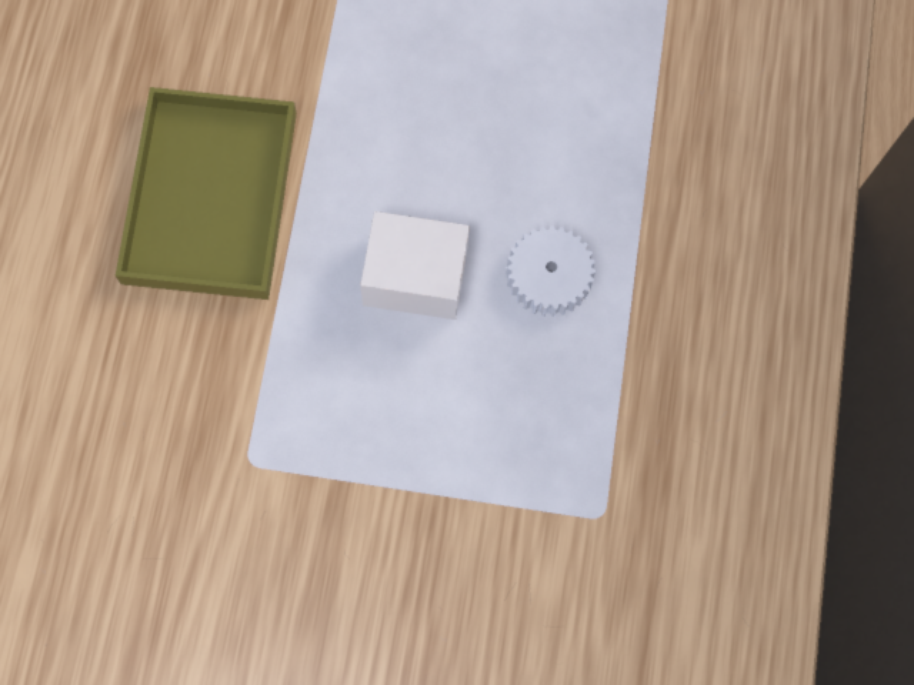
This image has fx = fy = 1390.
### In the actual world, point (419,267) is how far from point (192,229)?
15.1 cm

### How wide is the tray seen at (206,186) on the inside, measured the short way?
8.6 cm

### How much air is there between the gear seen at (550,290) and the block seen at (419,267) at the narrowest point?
2.6 cm

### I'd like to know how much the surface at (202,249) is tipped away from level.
0 deg

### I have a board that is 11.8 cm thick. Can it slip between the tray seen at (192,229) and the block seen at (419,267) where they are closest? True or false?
false

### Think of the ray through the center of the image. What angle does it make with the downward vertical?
17 deg

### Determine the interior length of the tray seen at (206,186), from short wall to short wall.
12.1 cm

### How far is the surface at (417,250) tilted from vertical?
90 deg

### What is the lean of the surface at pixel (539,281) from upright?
90 deg

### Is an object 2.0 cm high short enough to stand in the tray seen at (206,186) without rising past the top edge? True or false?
false

